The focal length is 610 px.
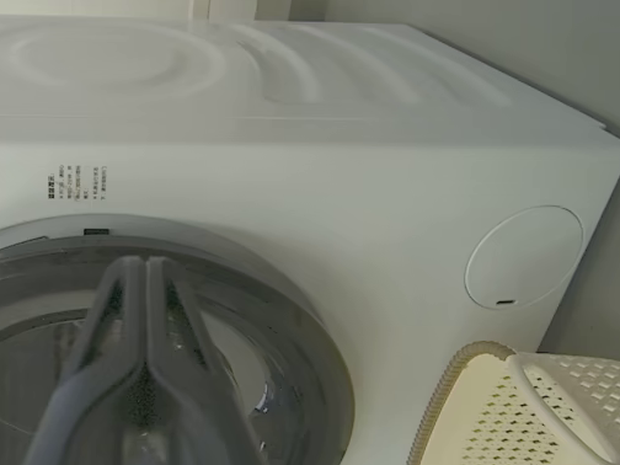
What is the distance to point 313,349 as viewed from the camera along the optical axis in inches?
20.29

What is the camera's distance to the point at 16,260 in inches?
15.75

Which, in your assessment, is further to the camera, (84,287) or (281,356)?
(281,356)

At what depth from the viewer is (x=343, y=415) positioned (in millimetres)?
580

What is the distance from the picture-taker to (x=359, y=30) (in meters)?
0.78

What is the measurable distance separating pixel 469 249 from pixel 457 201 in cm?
5.3

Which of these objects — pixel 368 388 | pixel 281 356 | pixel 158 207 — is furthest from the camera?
pixel 368 388

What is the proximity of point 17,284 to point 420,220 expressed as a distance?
326mm

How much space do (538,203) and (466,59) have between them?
21.8cm

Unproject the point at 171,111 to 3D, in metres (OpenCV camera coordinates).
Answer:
(-0.110, -0.099, 0.483)

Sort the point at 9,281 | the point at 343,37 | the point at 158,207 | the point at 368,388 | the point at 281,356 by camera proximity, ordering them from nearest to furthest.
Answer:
the point at 9,281
the point at 158,207
the point at 281,356
the point at 368,388
the point at 343,37

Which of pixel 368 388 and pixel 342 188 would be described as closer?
pixel 342 188

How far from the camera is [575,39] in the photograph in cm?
65.4

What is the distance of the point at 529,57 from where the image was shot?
71.0 cm

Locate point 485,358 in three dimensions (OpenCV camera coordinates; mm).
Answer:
(141, 105, 587)

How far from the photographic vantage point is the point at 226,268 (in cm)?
45.2

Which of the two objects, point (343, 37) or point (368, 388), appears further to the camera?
point (343, 37)

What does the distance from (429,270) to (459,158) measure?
0.11 meters

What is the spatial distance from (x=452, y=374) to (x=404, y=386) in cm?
5.6

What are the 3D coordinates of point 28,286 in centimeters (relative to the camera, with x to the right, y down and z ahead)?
(-20.2, 4.3, 41.6)

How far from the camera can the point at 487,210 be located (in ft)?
1.83

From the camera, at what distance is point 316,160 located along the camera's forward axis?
479mm

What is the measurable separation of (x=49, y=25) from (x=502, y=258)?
1.727 ft
